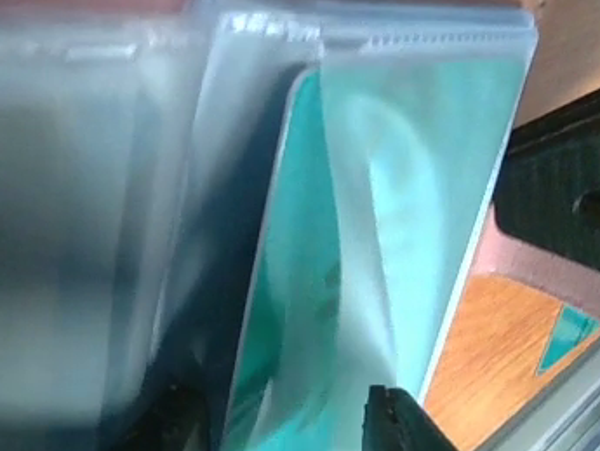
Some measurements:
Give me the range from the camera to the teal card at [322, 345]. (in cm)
10.6
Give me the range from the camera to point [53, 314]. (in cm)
7.1
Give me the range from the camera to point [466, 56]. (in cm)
10.0
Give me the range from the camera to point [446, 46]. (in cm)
9.6
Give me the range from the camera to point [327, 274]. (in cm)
9.9
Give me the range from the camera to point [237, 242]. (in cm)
8.4
